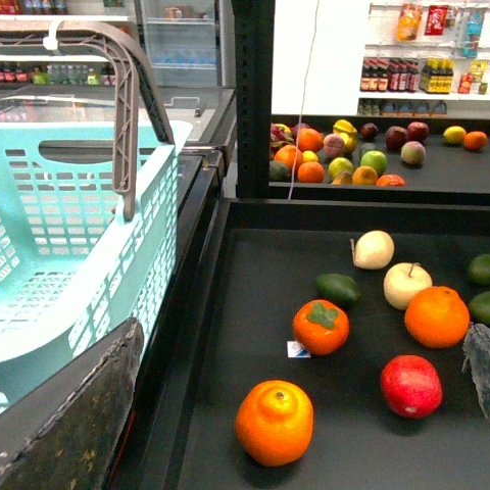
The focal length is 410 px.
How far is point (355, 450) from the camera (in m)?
0.504
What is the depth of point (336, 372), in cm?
60.9
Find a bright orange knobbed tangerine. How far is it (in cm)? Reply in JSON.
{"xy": [274, 423], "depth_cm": 45.2}
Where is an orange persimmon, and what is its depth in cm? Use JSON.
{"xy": [321, 327], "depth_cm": 61.3}
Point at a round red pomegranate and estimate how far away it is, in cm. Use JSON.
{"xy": [410, 386], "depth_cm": 51.7}
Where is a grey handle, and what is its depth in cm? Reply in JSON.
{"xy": [126, 123], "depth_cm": 26.5}
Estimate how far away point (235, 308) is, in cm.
73.1
